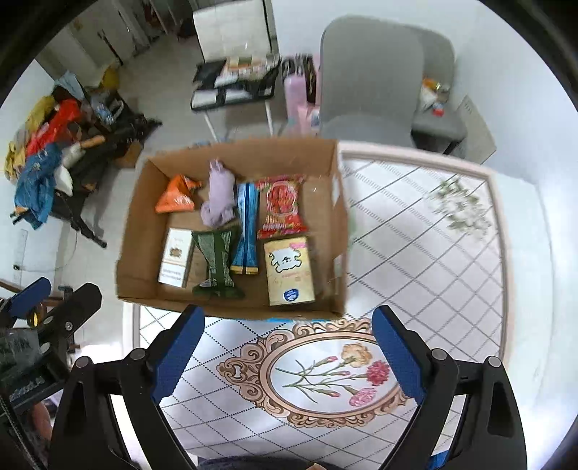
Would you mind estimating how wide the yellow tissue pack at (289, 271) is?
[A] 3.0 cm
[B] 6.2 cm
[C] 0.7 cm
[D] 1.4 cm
[B]
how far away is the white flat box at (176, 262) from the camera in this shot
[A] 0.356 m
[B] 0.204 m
[A]
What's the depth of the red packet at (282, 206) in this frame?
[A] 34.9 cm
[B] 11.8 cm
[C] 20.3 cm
[A]
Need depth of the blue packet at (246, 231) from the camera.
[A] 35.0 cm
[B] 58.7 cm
[A]
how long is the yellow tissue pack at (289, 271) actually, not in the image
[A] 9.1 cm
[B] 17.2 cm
[A]
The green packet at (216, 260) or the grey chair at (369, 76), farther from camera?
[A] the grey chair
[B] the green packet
[A]
